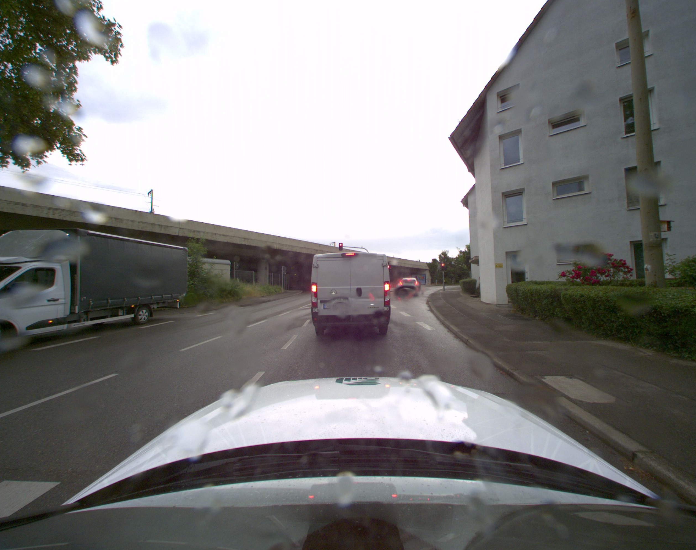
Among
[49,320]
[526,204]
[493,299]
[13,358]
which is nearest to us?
[13,358]

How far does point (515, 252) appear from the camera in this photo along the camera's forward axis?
12.0 m

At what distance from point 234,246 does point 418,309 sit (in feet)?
89.7

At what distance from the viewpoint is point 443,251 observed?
79.3m

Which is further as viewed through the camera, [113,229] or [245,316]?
[113,229]

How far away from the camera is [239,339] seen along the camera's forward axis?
724 centimetres

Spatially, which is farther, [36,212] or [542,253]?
[36,212]

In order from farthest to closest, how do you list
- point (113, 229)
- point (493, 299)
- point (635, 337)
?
point (113, 229)
point (493, 299)
point (635, 337)

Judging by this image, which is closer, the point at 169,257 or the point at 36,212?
the point at 169,257

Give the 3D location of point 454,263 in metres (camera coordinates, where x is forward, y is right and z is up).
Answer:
(78.58, 31.68, 3.18)

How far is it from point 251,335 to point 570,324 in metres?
8.55

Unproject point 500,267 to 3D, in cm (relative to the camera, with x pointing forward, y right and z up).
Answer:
(1209, 700, 32)

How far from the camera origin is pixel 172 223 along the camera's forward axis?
26473mm

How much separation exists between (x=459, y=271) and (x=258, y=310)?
73.7 m

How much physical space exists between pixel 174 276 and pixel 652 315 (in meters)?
15.2

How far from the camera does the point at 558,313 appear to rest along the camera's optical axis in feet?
23.0

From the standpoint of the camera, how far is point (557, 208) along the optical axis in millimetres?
10885

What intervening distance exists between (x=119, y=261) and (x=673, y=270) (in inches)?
602

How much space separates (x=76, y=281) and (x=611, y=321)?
1377 cm

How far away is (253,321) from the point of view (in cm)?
1030

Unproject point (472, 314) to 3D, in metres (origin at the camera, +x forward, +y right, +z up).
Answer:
(9.78, 4.60, -1.45)

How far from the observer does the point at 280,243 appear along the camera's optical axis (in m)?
35.8

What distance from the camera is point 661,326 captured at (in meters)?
4.32
